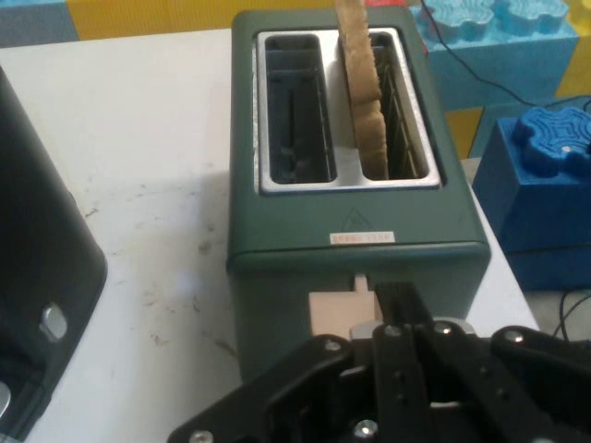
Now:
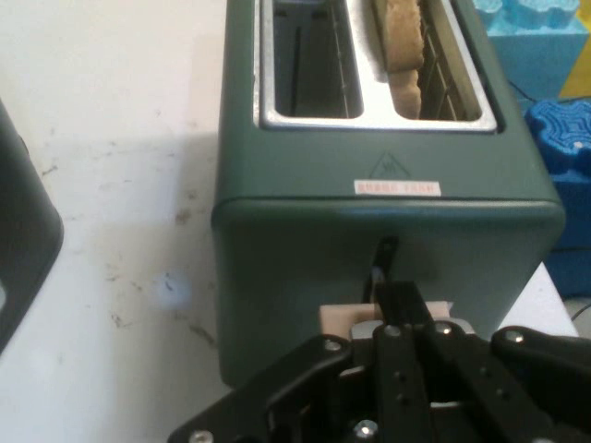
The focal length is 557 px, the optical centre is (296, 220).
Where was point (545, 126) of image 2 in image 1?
[534, 133]
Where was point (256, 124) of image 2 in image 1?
[256, 191]
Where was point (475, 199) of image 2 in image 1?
[420, 243]
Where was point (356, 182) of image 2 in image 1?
[331, 235]
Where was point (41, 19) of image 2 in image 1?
[72, 75]
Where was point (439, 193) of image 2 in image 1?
[393, 240]
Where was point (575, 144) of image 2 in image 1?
[563, 148]
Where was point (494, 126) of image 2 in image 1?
[438, 182]
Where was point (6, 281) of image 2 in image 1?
[65, 312]
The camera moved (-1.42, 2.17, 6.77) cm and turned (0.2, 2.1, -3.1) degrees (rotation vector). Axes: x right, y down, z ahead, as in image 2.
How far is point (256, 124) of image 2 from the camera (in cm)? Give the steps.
Match in image 1: (256, 191)
Lens distortion: small
Without the rotation = (256, 191) rotated by (-0.2, -2.1, 3.1) degrees = (237, 190)
Shift in y = 190 - 124 = 66 px
Pixels from centre = 190 - 220 = -30 px
Depth = (focal length * move down - pixels from centre * move ahead) / shift = (557 * 2.17 - (-30) * 6.77) / 66 = (1208.69 - (-203.1)) / 66 = 1411.79 / 66 = 21.4 cm
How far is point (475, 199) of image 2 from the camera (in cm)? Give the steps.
Match in image 1: (420, 243)
Lens distortion: small
Without the rotation = (420, 243) rotated by (-0.2, -2.1, 3.1) degrees = (397, 251)
Shift in x = 397 - 475 = -78 px
Pixels from centre = 397 - 296 = 101 px
Depth = (focal length * move right - pixels from centre * move ahead) / shift = (557 * (-1.42) - 101 * 6.77) / (-78) = (-790.94 - 683.77) / (-78) = -1474.71 / (-78) = 18.9 cm
